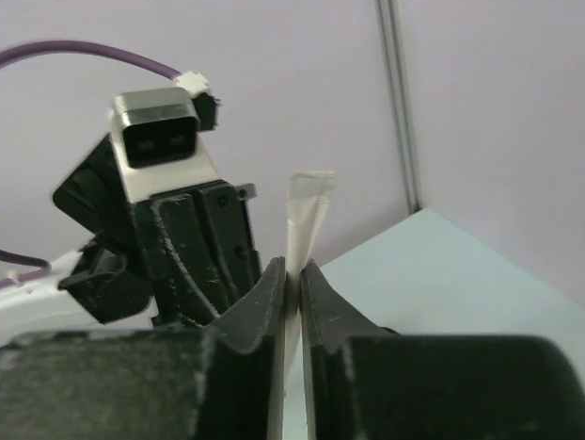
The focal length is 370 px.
Question: depth check: the point at (519,85) beyond the point at (477,175)?
Answer: no

Question: Identify whichever of the point at (330,41) and the point at (166,302) lies farther from the camera.
Answer: the point at (330,41)

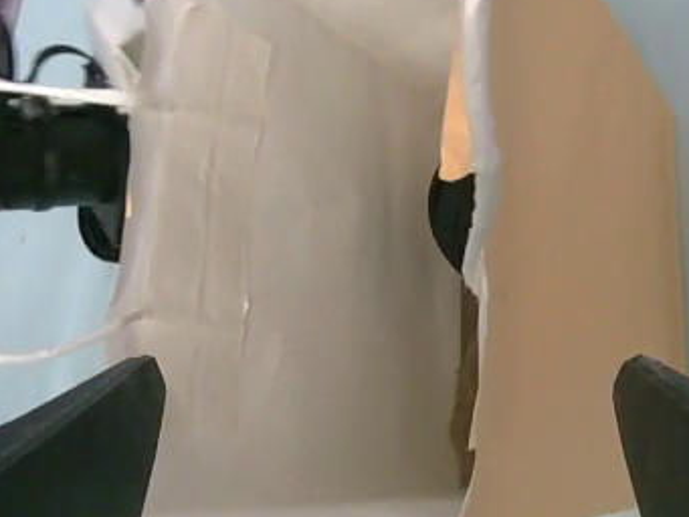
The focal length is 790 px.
Question: depth check: the point at (112,461) beyond the point at (324,338)?
Answer: no

Question: Identify whichever of the point at (19,388) and the point at (209,350) lies farther from the camera.
Answer: the point at (19,388)

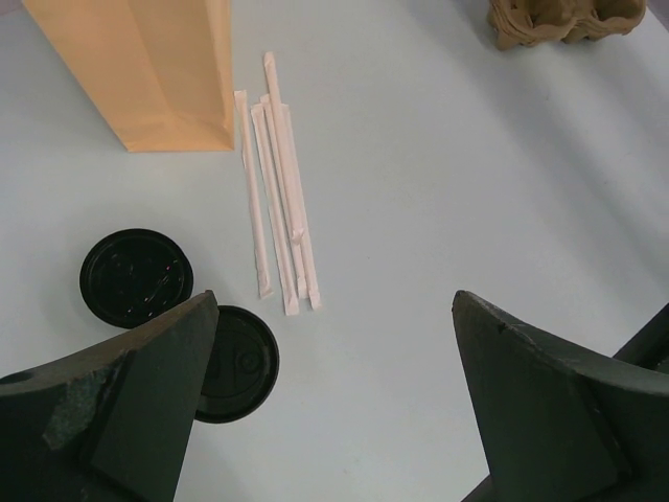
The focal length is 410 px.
Question: Identify whichever of the point at (72,402) and the point at (340,169) lies farther from the camera.
Answer: the point at (340,169)

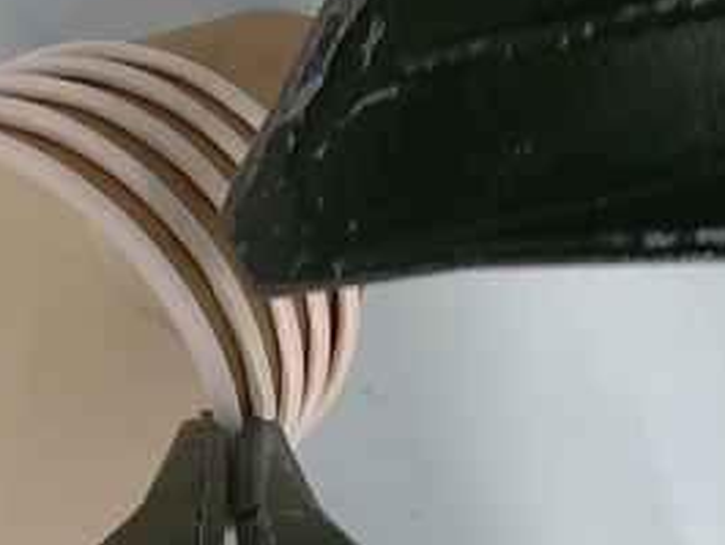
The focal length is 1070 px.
Question: Identify whichever of the point at (477,124) and the point at (715,510) lies farther from the camera.
Answer: the point at (715,510)

